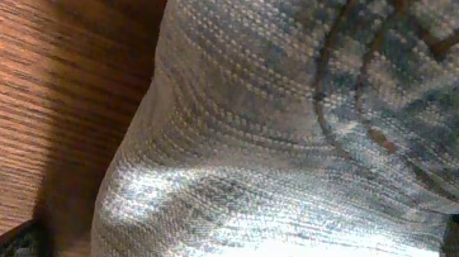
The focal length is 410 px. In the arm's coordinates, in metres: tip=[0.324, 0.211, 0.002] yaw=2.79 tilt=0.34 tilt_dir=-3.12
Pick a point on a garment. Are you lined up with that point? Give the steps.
Garment: pixel (403, 81)
Going straight down, the gripper lands at: (243, 239)
Offset right in the picture ~ 0.013 m
Offset up in the picture ~ 0.046 m
Picture right, in the arm's axes = (cos(yaw), sin(yaw)) = (cos(2.79), sin(2.79)) = (-0.939, 0.344)
Picture up, in the arm's axes = (-sin(yaw), cos(yaw)) = (-0.344, -0.939)
Move = offset right * picture right + offset up * picture up = 0.013 * (-0.939, 0.344) + 0.046 * (-0.344, -0.939) = (-0.028, -0.039) m
Target = tip + move = (0.324, 0.211) + (-0.028, -0.039) = (0.296, 0.172) m
Distance to move = sqrt((-0.028)**2 + (-0.039)**2) = 0.048 m
Lined up (within 0.02 m)? 0.048 >= 0.02, so no
